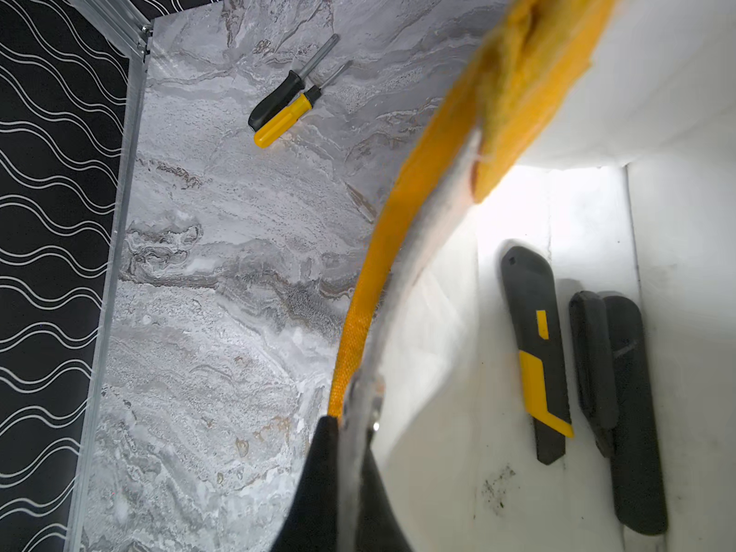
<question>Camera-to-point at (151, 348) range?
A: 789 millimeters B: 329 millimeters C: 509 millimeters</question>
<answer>B</answer>
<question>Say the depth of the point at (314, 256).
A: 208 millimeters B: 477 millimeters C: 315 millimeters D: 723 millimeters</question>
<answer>C</answer>
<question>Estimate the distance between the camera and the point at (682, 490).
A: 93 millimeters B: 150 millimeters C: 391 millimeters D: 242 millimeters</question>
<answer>D</answer>
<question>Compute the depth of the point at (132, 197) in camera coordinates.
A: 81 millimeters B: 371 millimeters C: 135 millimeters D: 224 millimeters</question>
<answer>B</answer>
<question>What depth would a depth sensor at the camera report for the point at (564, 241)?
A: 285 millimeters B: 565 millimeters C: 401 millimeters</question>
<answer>A</answer>
